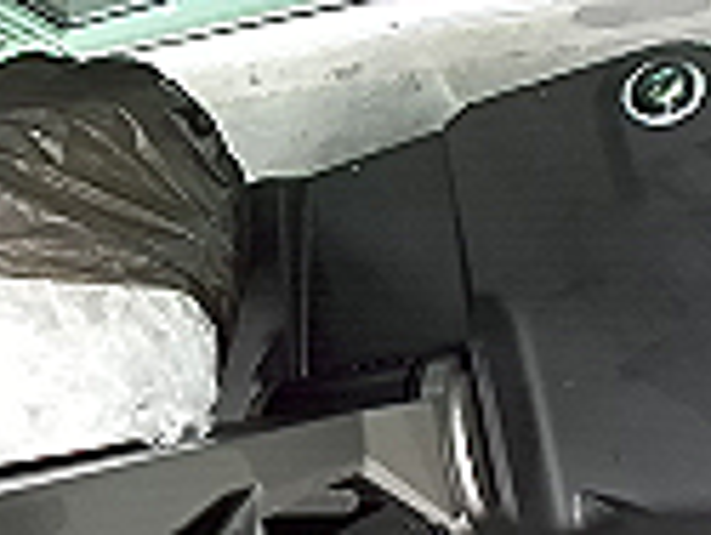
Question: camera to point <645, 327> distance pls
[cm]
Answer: 40.6cm.

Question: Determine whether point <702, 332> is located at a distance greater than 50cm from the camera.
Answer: No.

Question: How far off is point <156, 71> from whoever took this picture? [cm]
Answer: 42.6cm.

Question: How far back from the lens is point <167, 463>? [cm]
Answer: 18.6cm.

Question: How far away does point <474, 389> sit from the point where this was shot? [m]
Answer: 0.447m.

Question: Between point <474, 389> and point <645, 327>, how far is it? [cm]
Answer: 14.4cm.

